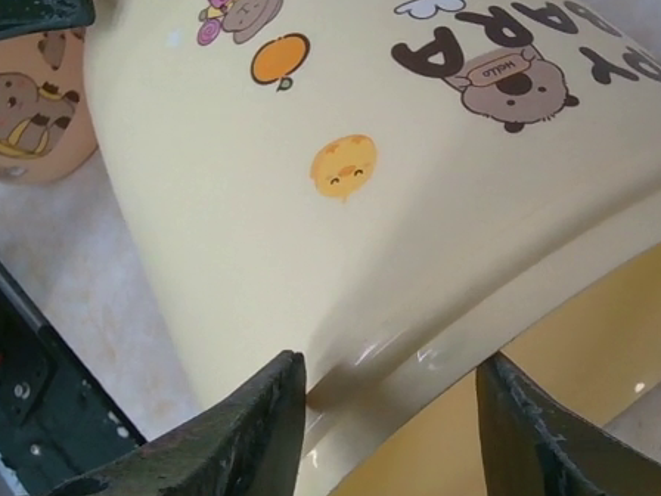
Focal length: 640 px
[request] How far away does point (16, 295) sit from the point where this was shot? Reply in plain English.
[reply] I'd estimate 63.5 centimetres.
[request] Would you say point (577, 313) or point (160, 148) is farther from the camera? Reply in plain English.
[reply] It would be point (577, 313).
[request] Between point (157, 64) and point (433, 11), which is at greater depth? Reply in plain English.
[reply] Probably point (157, 64).
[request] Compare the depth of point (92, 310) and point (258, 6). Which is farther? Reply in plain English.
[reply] point (92, 310)
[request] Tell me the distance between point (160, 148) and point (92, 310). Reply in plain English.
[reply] Estimated: 40.0 centimetres.
